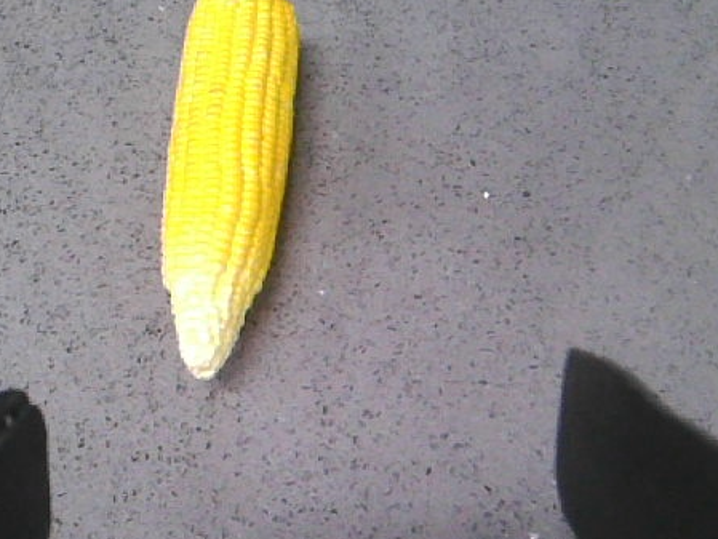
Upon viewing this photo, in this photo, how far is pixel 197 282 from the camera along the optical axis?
0.887 ft

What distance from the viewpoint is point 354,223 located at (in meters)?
0.332

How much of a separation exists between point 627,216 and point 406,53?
130 millimetres

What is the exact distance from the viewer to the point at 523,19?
16.07 inches

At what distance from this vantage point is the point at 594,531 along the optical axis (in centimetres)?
11.2

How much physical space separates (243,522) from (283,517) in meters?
0.013

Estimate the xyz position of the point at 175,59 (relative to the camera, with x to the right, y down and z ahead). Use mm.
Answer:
(-90, -102, 374)

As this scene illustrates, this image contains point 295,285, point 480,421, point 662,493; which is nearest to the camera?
point 662,493

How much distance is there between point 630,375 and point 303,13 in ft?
0.763

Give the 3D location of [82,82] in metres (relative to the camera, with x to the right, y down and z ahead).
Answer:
(-0.131, -0.088, 0.361)

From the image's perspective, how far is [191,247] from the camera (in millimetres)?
273

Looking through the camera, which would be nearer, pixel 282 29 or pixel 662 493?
pixel 662 493

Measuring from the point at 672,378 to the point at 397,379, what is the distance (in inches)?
4.01

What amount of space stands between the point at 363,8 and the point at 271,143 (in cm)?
13.7

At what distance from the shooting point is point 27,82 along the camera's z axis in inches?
14.07

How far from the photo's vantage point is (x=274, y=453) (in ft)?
0.913

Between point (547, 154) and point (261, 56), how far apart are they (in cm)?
13.6

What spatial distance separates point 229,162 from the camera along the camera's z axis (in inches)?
11.34

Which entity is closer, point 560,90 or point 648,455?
point 648,455

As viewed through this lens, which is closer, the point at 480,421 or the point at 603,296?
the point at 480,421

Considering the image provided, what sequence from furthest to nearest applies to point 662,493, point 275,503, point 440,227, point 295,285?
point 440,227 > point 295,285 > point 275,503 > point 662,493

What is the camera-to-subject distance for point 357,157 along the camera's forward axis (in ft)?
1.152

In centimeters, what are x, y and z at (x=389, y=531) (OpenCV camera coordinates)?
(1.0, 8.6, 26.8)
